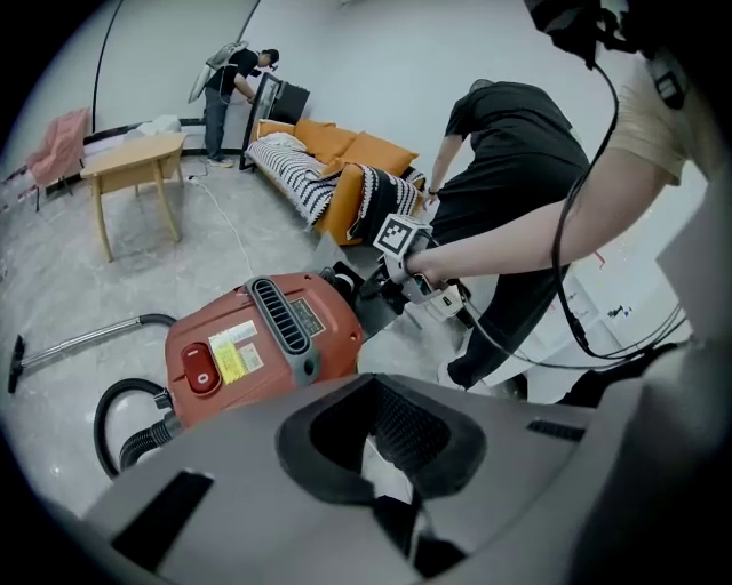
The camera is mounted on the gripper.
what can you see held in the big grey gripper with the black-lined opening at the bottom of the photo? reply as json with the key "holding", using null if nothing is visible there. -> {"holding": null}
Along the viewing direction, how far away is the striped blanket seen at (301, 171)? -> 835 mm
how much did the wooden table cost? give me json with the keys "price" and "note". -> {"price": null, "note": "can't tell the price from a photo"}
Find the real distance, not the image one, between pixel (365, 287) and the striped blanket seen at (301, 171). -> 901 mm
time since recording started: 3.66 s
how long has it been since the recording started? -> it's been 3.66 s since the recording started.
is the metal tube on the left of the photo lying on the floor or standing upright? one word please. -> lying
